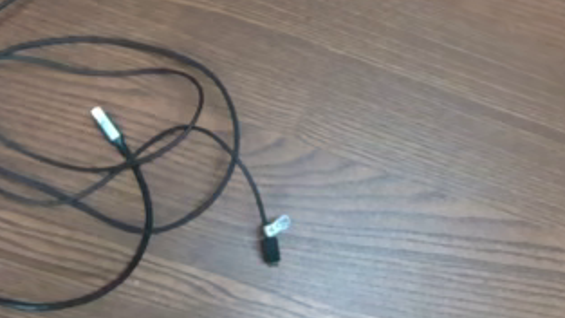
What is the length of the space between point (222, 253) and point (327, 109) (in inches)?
5.90

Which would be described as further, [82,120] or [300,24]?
[300,24]

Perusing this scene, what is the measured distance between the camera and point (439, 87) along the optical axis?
20.55 inches

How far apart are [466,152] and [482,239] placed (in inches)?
3.06

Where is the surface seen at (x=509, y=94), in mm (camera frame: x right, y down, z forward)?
(209, -59, 529)

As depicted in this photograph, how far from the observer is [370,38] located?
1.721 feet

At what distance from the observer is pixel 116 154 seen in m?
0.47

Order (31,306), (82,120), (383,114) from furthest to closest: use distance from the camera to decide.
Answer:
(383,114)
(82,120)
(31,306)

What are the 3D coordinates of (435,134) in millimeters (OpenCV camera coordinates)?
(135, -21, 510)

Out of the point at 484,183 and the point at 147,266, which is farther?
the point at 484,183

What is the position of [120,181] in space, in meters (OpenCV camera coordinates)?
(-0.125, 0.018, 0.467)

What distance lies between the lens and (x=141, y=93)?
0.49 metres

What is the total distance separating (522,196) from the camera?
50.7 cm

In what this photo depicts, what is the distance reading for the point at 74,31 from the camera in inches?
19.39

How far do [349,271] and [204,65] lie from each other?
8.16 inches

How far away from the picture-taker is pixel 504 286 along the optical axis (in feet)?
1.59

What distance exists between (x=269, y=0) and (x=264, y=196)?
172 millimetres

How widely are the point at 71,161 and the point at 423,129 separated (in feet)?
0.95

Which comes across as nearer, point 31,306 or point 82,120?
point 31,306

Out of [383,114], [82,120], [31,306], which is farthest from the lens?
[383,114]

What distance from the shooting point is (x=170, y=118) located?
485mm

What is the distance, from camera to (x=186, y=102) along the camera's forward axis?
1.606 ft

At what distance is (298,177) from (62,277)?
0.20 metres
